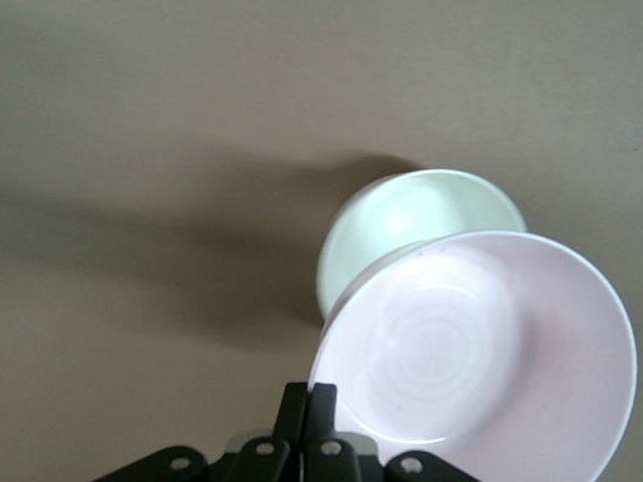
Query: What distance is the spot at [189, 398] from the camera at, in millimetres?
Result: 314
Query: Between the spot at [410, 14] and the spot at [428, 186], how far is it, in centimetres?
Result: 9.2
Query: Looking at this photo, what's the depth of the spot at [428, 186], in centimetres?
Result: 27.6
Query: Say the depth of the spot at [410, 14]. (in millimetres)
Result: 257
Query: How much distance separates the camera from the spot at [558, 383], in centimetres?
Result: 18.3
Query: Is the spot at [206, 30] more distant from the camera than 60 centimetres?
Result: No.
